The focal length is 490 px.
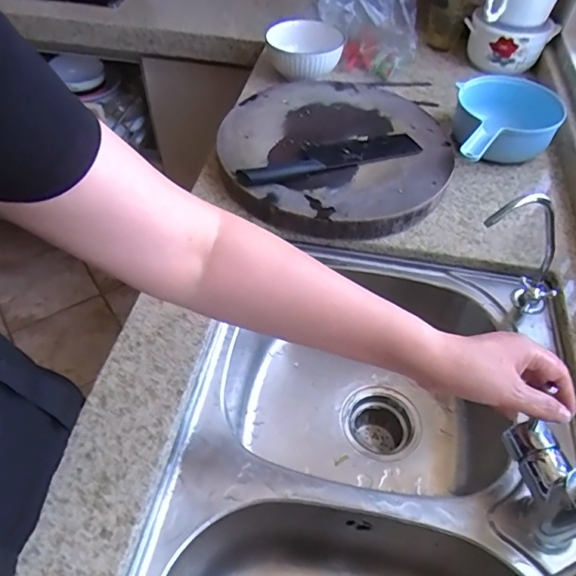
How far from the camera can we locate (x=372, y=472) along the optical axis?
66.2 cm

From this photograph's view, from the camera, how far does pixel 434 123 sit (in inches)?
32.07

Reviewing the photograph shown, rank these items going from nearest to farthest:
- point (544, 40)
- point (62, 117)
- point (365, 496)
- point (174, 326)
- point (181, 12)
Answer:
1. point (62, 117)
2. point (365, 496)
3. point (174, 326)
4. point (544, 40)
5. point (181, 12)

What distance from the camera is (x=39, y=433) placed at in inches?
16.02

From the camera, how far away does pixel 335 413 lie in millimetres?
710

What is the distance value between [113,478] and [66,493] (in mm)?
44

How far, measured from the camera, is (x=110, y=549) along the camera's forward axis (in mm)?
429

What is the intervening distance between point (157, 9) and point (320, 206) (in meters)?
1.247

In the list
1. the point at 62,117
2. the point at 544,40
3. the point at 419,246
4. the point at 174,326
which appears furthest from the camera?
the point at 544,40

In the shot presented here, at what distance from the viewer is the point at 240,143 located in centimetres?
76.4

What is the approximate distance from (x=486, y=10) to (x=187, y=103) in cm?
70.6

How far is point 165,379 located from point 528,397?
0.360m

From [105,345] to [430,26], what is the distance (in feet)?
4.153

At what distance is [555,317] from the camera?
0.629 m

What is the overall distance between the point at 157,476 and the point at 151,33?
3.309ft

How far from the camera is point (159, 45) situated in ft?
3.665

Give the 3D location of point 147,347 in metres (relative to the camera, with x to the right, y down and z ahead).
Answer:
(-0.163, 0.069, 0.563)

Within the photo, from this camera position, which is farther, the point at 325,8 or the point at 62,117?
the point at 325,8

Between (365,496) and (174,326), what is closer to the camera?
(365,496)

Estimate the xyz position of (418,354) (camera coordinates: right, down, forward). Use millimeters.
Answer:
(103, 53, 382)

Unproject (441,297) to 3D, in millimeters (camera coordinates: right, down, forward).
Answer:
(218, 13, 692)

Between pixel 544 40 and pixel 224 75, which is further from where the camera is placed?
pixel 224 75

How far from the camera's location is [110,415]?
0.509 meters
